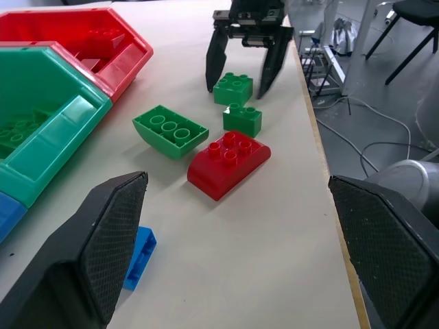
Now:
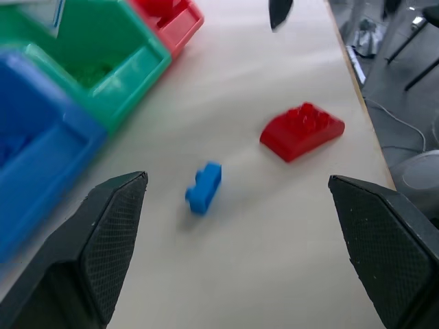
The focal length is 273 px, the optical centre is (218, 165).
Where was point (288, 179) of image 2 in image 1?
[230, 230]
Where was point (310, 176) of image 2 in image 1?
[254, 223]
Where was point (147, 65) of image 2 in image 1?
[81, 115]
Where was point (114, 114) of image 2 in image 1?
[36, 181]
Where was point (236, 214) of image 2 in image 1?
[170, 280]
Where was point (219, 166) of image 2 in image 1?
[149, 228]
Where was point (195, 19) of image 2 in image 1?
[143, 52]
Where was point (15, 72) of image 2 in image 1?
out of view
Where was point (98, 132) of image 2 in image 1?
[12, 207]
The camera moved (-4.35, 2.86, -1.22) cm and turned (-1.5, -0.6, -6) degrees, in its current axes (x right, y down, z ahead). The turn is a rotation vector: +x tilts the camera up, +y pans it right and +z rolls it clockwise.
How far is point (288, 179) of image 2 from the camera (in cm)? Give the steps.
Match in image 1: (230, 230)
Lens distortion: small
Corrected for the turn = (230, 230) rotated by (1.5, 0.6, 6) degrees = (226, 224)
Disparity in x = 226 − 288 = -62 px
Pixels from centre = 226 − 218 = 8 px
Depth = (focal length × move right − pixels from centre × move ahead) / disparity = (273 × (-4.35) − 8 × (-1.22)) / (-62) = (-1187.55 − (-9.76)) / (-62) = -1177.79 / (-62) = 19.0 cm
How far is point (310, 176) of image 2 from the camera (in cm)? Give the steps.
Match in image 1: (254, 223)
Lens distortion: small
Corrected for the turn = (254, 223) rotated by (1.5, 0.6, 6) degrees = (251, 219)
Disparity in x = 251 − 310 = -59 px
Pixels from centre = 251 − 218 = 33 px
Depth = (focal length × move right − pixels from centre × move ahead) / disparity = (273 × (-4.35) − 33 × (-1.22)) / (-59) = (-1187.55 − (-40.26)) / (-59) = -1147.29 / (-59) = 19.4 cm
